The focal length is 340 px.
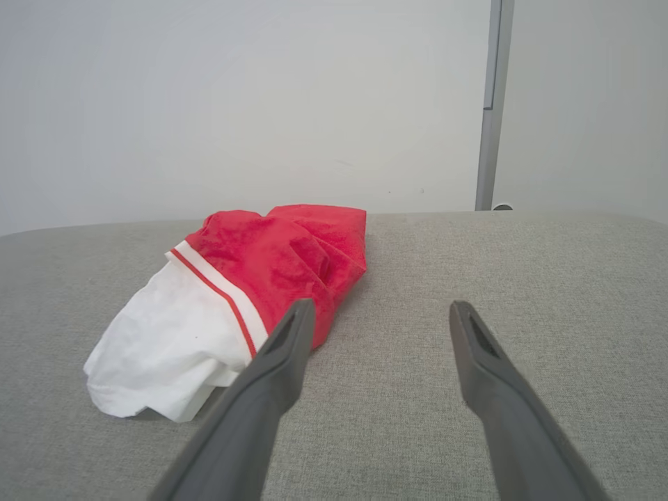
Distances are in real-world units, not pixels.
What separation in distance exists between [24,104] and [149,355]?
0.753 metres

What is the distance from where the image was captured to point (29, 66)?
2.189 ft

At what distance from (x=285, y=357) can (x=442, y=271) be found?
266 millimetres

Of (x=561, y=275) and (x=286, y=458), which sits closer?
(x=286, y=458)

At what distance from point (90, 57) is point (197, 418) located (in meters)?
0.694

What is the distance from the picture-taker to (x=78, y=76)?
66.4 cm

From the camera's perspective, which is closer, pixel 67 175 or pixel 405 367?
pixel 405 367

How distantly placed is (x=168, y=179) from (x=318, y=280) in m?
0.606

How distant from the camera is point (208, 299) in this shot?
10.25 inches

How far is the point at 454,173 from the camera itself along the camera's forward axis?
2.057 ft

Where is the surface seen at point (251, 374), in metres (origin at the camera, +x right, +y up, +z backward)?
(-0.019, -0.029, -0.082)

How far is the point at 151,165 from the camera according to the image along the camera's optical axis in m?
0.734

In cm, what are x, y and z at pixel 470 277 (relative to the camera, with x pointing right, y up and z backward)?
(12.9, -2.6, -31.3)

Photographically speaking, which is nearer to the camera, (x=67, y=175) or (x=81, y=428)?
(x=81, y=428)

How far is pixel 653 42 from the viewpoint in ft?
1.606

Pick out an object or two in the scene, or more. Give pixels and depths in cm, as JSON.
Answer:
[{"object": "garment", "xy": [260, 271], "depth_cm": 26.0}]

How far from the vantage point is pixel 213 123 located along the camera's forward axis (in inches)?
26.22

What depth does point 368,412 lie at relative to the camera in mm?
221
